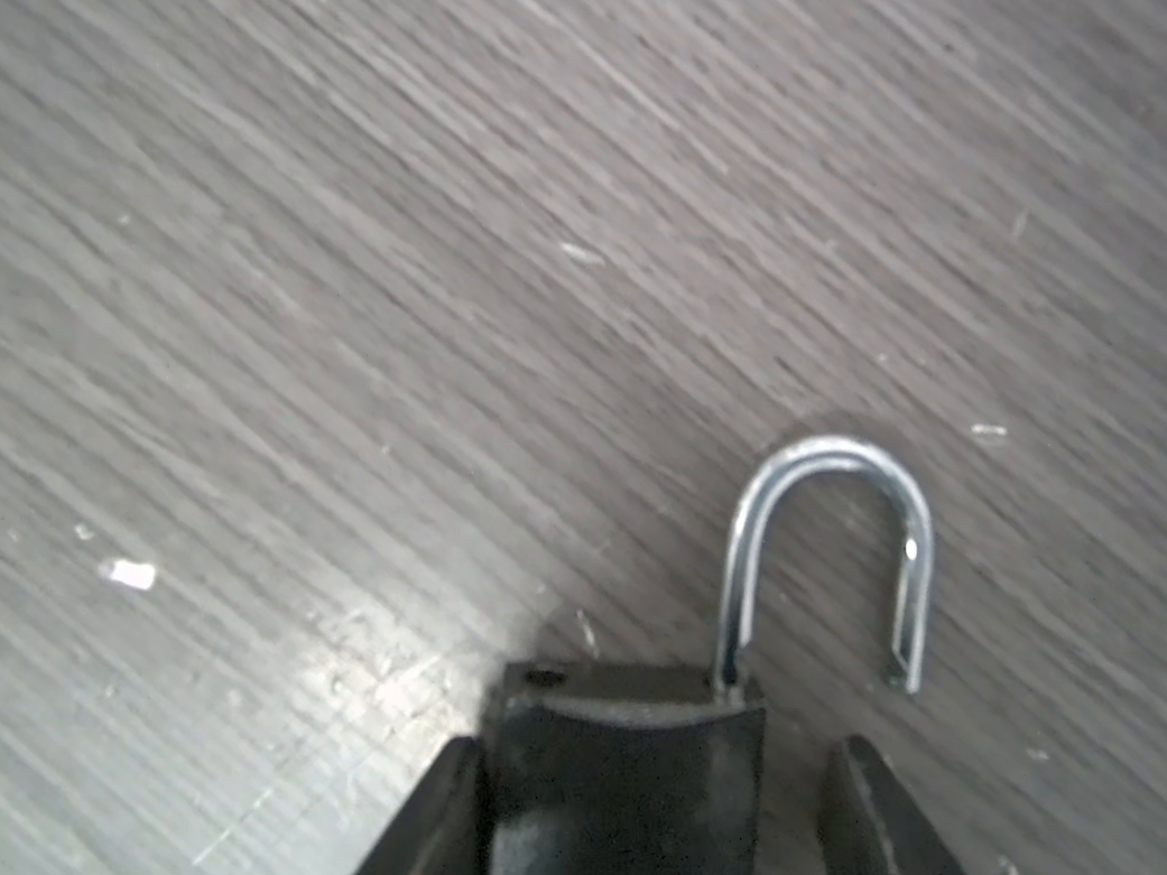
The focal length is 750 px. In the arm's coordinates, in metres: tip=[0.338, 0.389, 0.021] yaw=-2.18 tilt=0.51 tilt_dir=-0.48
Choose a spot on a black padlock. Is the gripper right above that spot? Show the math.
Black padlock: pixel (622, 828)
Going straight down, the gripper lands at: (651, 774)
Gap right in the image ≈ -0.002 m
Gap up in the image ≈ 0.000 m
Image right, in the arm's axes = (cos(yaw), sin(yaw)) = (cos(-2.18), sin(-2.18)) = (-0.572, -0.820)
Image up, in the arm's axes = (-sin(yaw), cos(yaw)) = (0.820, -0.572)
Move = gap right × image right + gap up × image up = -0.002 × (-0.572, -0.820) + 0.000 × (0.820, -0.572) = (0.001, 0.002) m
Goal = tip + move = (0.338, 0.389) + (0.001, 0.002) = (0.339, 0.391) m
Distance to move = √(0.001² + 0.002²) = 0.002 m
Lined up (within 0.02 m)? 0.002 < 0.02, so yes
